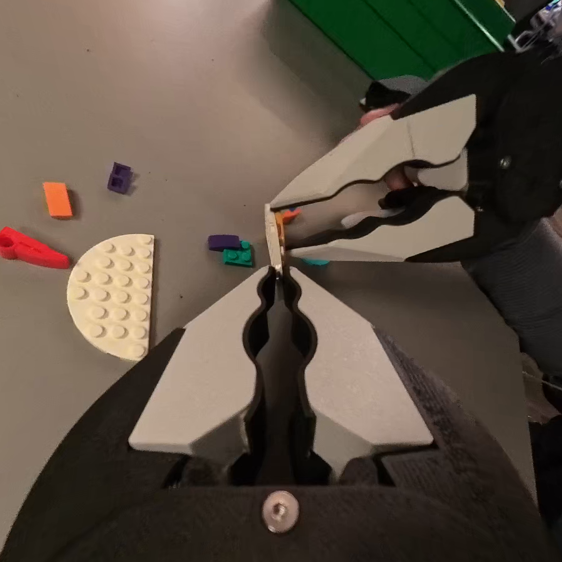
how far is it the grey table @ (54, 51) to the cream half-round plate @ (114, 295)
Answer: 15.5 centimetres.
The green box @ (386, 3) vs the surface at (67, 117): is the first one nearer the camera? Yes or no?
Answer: No.
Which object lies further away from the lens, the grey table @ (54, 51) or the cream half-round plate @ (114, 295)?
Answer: The grey table.
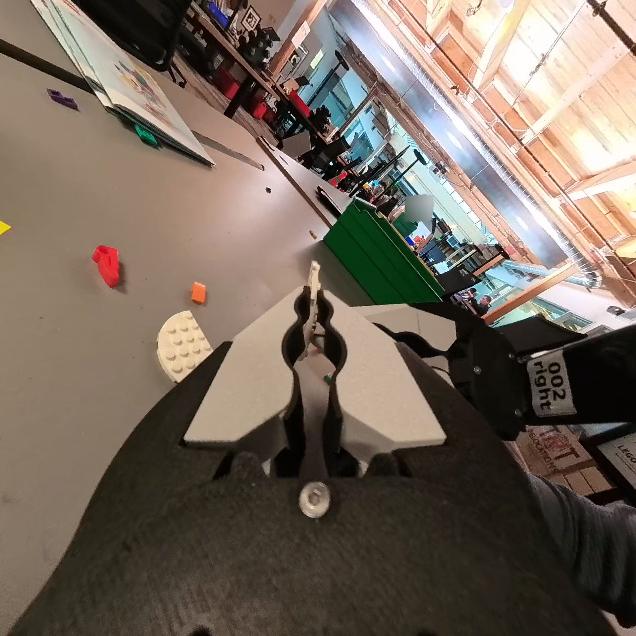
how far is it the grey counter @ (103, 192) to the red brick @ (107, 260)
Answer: 7.8 centimetres.
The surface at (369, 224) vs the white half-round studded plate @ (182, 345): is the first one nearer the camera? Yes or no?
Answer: No.
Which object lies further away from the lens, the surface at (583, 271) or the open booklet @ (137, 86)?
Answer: The surface at (583, 271).
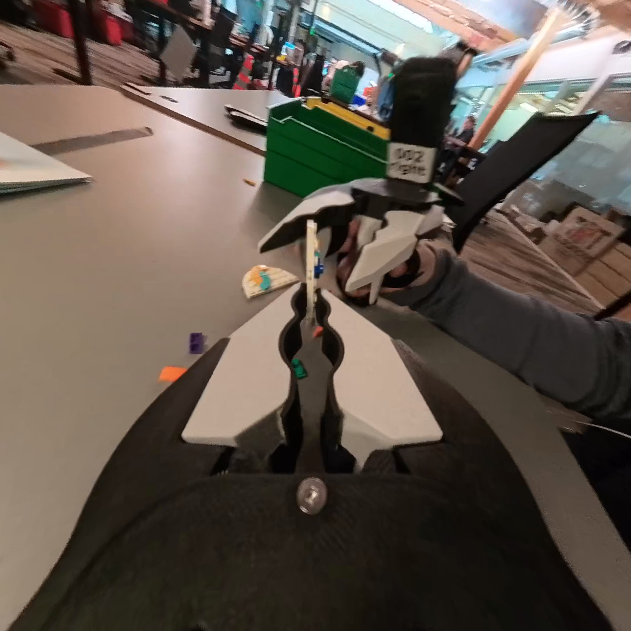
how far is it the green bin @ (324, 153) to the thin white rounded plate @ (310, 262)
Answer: 35.4 centimetres.
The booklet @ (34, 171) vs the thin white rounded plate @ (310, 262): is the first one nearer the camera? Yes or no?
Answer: No.
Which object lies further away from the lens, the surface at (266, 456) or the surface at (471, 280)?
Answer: The surface at (471, 280).
